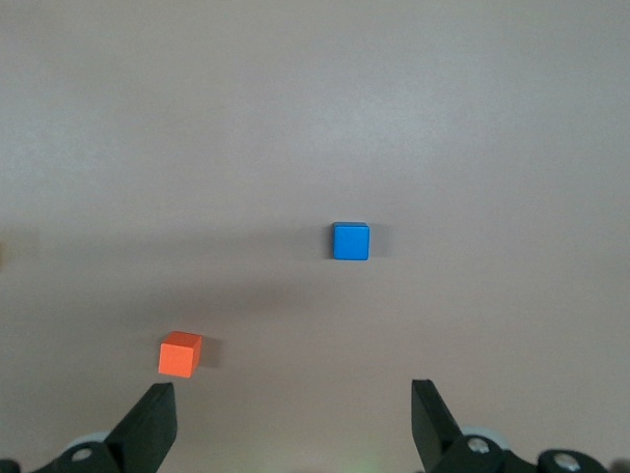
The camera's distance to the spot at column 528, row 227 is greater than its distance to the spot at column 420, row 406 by 48 cm.
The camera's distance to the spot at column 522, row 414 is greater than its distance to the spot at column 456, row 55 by 9 cm.
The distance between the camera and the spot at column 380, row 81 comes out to 58 cm.
